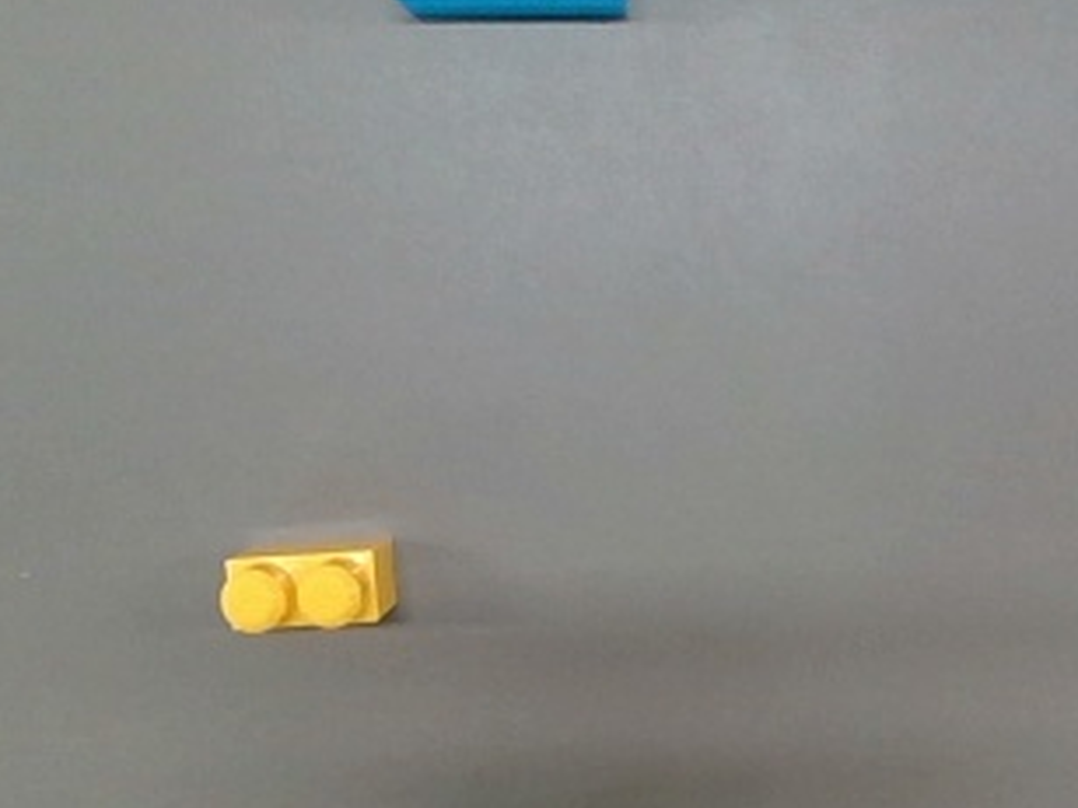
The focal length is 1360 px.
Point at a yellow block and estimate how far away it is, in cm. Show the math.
Position in the image: (330, 585)
Endpoints: (220, 599), (394, 579)
Size in pixels = √((394 − 220)² + (599 − 579)²) = 175 px
Physical size ≈ 7.0 cm
Depth = focal length × physical size / size in pixels = 1360 × 7.0 / 175 = 54.4 cm
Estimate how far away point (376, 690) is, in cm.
61.5
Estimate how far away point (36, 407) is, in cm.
59.7
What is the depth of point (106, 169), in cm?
58.6
